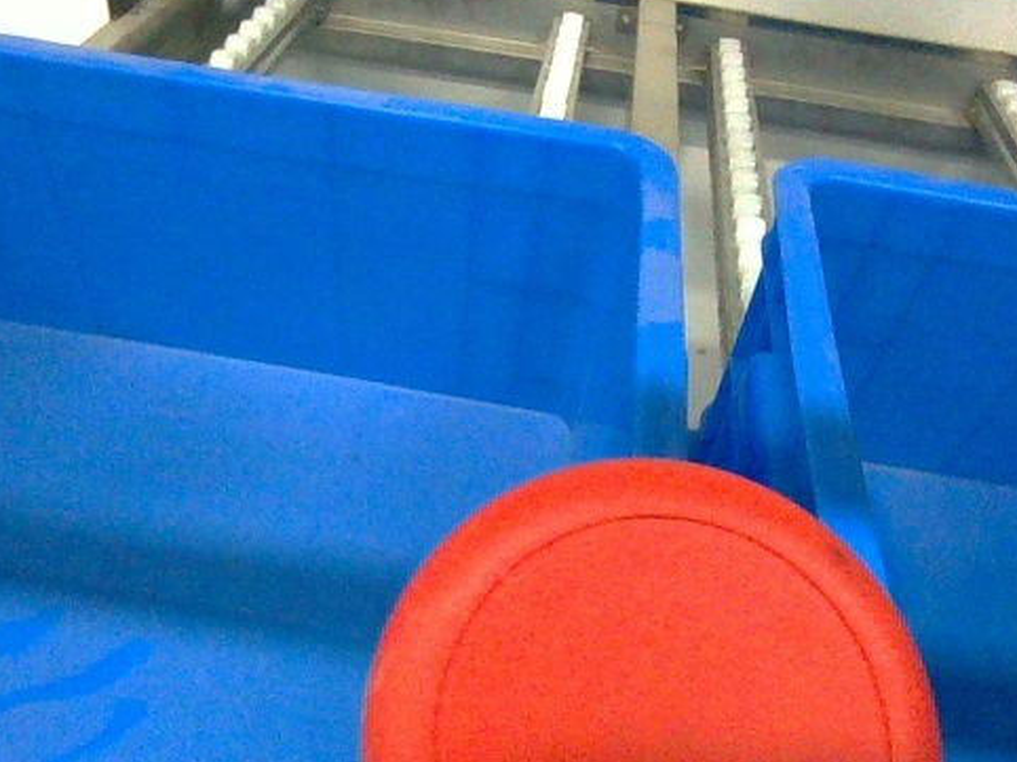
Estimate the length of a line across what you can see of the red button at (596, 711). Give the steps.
Real size ≈ 4.4 cm
Opposite edges: (366, 711), (935, 711)
Apparent size = 935 − 366 = 569 px
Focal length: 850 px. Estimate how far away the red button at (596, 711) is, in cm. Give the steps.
Distance from the camera = focal length × real size / apparent size = 850 × 4.4 / 569 = 6.6 cm
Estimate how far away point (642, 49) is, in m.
0.79
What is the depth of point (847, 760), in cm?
6.3
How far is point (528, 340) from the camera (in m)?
0.41
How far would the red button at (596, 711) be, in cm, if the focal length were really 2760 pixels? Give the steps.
Distance from the camera = focal length × real size / apparent size = 2760 × 4.4 / 569 = 21.3 cm
